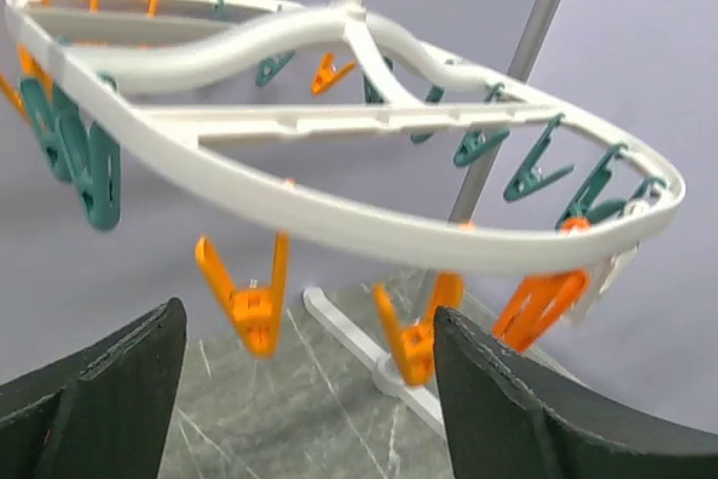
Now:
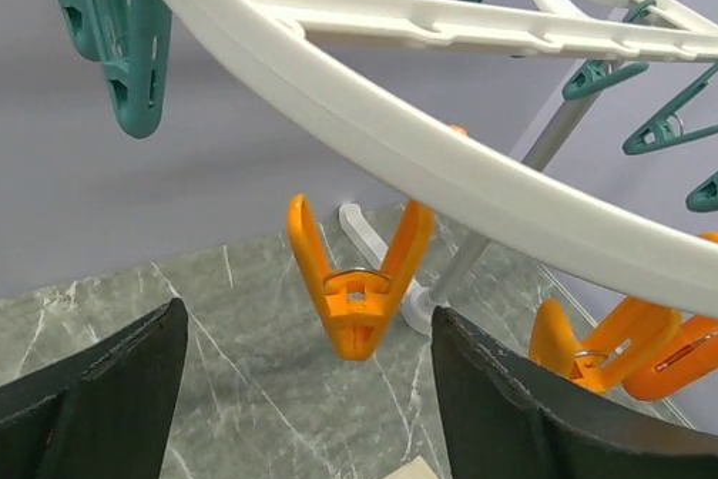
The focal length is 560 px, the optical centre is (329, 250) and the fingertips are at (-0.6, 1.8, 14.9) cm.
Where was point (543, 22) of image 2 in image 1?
[384, 112]
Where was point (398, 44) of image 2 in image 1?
[275, 142]
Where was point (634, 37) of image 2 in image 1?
[468, 113]
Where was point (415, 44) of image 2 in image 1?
[285, 140]
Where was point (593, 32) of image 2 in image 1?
[429, 114]
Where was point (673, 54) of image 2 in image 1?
[503, 121]
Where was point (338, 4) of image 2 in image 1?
[224, 121]
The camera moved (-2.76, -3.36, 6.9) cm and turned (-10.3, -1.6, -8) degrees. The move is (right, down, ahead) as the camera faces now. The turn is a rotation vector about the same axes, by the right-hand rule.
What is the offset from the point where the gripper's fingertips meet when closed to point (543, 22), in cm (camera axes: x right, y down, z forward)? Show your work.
Match in image 1: (384, 112)
Lens distortion: small
Without the rotation = (384, 112) rotated by (10.3, 1.6, 8) degrees = (431, 10)
Parallax in x = 431 - 543 = -112 px
Pixels from centre = 431 - 329 = 102 px
Depth = (focal length × move right - pixels from centre × move ahead) / parallax = (560 × (-2.76) - 102 × 6.9) / (-112) = (-1545.6 - 703.8) / (-112) = -2249.4 / (-112) = 20.1 cm
Right of the camera ≈ 7.8 cm
Down from the camera ≈ -8.3 cm
From the fingertips = (right, down, depth) - fingertips = (7.8, -8.3, 20.1) - (-0.6, 1.8, 14.9) = (8.4, -10.1, 5.2) cm
If I closed now, would that point be between the fingertips? no
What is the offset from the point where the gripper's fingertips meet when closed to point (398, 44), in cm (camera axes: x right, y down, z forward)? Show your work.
Match in image 1: (275, 142)
Lens distortion: small
Without the rotation = (275, 142) rotated by (10.3, 1.6, 8) degrees = (312, 27)
Parallax in x = 312 - 398 = -86 px
Pixels from centre = 312 - 329 = -17 px
Depth = (focal length × move right - pixels from centre × move ahead) / parallax = (560 × (-2.76) - (-17) × 6.9) / (-86) = (-1545.6 - (-117.3)) / (-86) = -1428.3 / (-86) = 16.6 cm
Right of the camera = (x - centre x) × depth / focal length = (398 - 329) × 16.6 / 560 = 2.0 cm
Down from the camera = (y - centre y) × depth / focal length = (44 - 250) × 16.6 / 560 = -6.1 cm
From the fingertips = (right, down, depth) - fingertips = (2.0, -6.1, 16.6) - (-0.6, 1.8, 14.9) = (2.6, -7.9, 1.7) cm
If I closed now, would that point be between the fingertips? no
